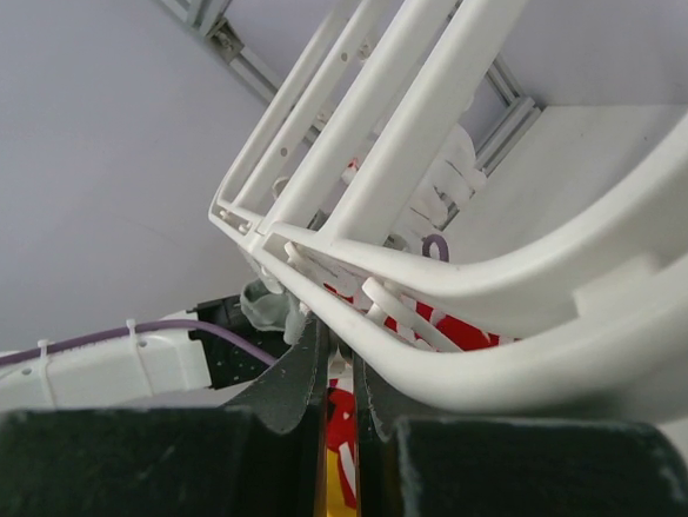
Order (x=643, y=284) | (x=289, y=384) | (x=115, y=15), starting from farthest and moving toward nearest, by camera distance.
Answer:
(x=115, y=15), (x=289, y=384), (x=643, y=284)

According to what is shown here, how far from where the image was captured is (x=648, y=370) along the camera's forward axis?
62 millimetres

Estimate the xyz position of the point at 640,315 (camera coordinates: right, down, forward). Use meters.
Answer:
(0.040, 0.008, 0.060)

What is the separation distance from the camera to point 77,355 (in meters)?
0.369

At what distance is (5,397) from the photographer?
34.8 centimetres

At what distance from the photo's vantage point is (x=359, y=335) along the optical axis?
107 millimetres

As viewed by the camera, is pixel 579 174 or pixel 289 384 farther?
pixel 579 174

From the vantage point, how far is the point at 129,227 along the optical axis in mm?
658

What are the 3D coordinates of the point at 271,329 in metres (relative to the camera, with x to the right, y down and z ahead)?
(-0.062, 0.061, 0.398)

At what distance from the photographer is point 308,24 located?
2.211 feet

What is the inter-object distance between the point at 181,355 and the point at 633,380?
37.3 cm

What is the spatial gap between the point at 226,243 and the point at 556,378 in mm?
686

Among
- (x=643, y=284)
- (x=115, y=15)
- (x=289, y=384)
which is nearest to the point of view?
(x=643, y=284)

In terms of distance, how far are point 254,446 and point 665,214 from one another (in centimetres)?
6.2

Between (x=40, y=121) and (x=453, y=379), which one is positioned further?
(x=40, y=121)

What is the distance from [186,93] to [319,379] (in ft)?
2.090

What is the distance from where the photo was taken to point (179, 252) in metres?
0.694

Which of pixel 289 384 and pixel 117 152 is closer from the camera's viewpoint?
pixel 289 384

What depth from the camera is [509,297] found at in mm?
79

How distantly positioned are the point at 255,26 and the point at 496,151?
0.441 meters

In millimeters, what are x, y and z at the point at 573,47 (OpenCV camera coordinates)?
(328, -301, 643)

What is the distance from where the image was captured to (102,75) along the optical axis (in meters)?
0.595

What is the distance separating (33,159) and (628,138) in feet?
2.593
